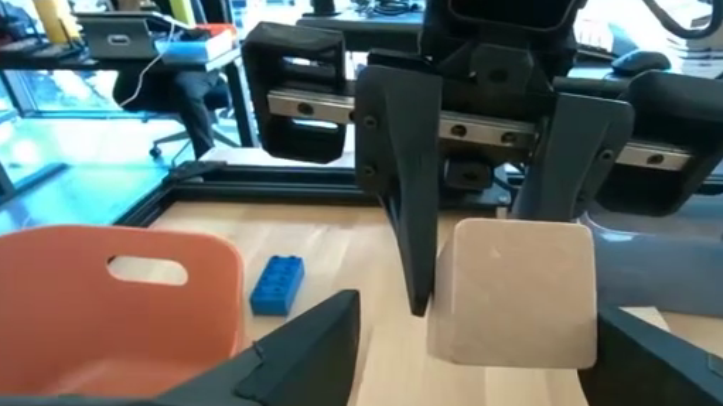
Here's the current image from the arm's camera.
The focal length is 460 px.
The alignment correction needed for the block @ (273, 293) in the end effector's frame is 6 inches to the left and 5 inches down.
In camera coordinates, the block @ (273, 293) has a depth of 16 inches.
